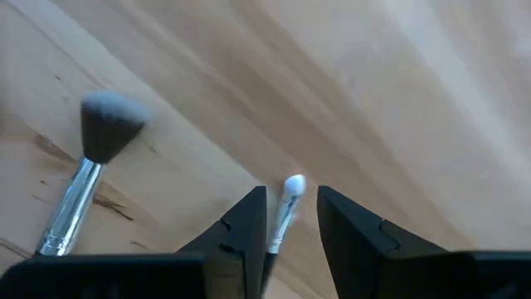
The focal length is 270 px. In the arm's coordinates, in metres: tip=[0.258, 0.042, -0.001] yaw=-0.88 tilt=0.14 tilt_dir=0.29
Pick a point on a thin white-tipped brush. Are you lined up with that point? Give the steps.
Thin white-tipped brush: pixel (292, 187)
Where the gripper would land: (290, 183)
Error right in the image ≈ 0.001 m
Error up in the image ≈ -0.002 m
Image right, in the arm's axes = (cos(yaw), sin(yaw)) = (cos(-0.88), sin(-0.88)) = (0.637, -0.771)
Image up, in the arm's axes = (-sin(yaw), cos(yaw)) = (0.771, 0.637)
Move = error right × image right + error up × image up = 0.001 × (0.637, -0.771) + (-0.002) × (0.771, 0.637) = (-0.001, -0.002) m
New position = tip + move = (0.258, 0.042) + (-0.001, -0.002) = (0.257, 0.040) m
Distance to move = √((-0.001)² + (-0.002)²) = 0.002 m
Lined up (within 0.02 m)? 0.002 < 0.02, so yes
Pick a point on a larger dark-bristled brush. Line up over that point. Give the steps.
Larger dark-bristled brush: pixel (104, 124)
Where the gripper would land: (290, 183)
Error right in the image ≈ -0.075 m
Error up in the image ≈ 0.029 m
Image right, in the arm's axes = (cos(yaw), sin(yaw)) = (cos(-0.88), sin(-0.88)) = (0.637, -0.771)
Image up, in the arm's axes = (-sin(yaw), cos(yaw)) = (0.771, 0.637)
Move = error right × image right + error up × image up = -0.075 × (0.637, -0.771) + 0.029 × (0.771, 0.637) = (-0.025, 0.076) m
New position = tip + move = (0.258, 0.042) + (-0.025, 0.076) = (0.233, 0.118) m
Distance to move = √((-0.025)² + 0.076²) = 0.080 m
Lined up before moving (within 0.02 m)? 0.080 ≥ 0.02, so no
